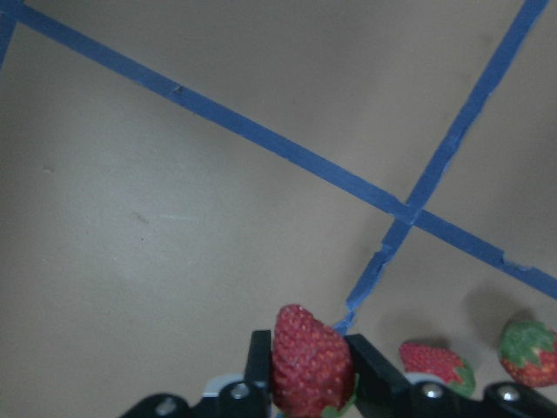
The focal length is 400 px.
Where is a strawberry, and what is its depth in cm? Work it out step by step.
Position in the image: (312, 380)
Endpoints: (272, 361), (352, 361)
Size in the image = 352 - 272 = 80 px
Actual size: about 2.5 cm
Depth = focal length * actual size / size in the image = 400 * 2.5 / 80 = 12.5 cm
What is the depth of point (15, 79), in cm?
22.1
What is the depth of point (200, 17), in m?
0.206
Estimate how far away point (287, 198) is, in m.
0.218
